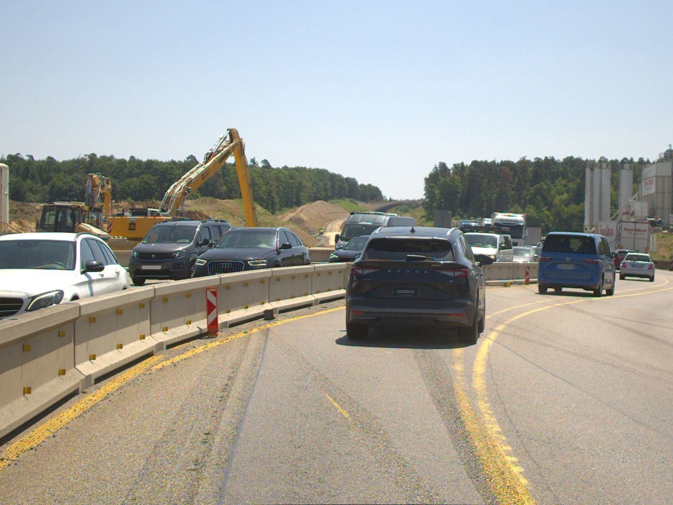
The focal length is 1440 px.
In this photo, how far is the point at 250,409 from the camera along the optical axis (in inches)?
471

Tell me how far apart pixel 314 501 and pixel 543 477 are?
1.72 metres

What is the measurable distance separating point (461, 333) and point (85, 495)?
1135cm

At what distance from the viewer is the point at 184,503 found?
26.1ft

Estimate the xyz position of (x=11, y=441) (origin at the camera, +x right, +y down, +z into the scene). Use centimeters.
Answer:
(-225, 130, 1002)

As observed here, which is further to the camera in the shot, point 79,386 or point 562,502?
point 79,386

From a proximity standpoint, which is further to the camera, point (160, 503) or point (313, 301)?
point (313, 301)

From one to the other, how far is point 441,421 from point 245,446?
2.41m

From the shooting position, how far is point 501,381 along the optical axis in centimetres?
1501

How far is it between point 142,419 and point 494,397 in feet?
12.0

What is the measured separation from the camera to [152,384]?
1394 centimetres

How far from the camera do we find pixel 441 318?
18.6 m

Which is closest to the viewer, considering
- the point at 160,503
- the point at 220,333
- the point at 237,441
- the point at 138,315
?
the point at 160,503

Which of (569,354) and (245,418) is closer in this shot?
(245,418)

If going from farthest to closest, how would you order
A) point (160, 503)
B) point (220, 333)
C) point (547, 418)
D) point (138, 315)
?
point (220, 333), point (138, 315), point (547, 418), point (160, 503)

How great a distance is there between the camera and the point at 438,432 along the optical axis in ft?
35.8

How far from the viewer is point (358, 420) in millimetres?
11433

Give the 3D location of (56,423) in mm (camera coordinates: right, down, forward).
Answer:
(-2154, 1306, 11136)

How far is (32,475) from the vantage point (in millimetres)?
8875

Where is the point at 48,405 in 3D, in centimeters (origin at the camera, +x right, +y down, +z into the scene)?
(-224, 118, 1128)

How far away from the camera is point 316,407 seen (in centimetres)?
1226

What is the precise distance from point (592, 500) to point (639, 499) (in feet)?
0.94

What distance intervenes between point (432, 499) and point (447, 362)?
28.9ft
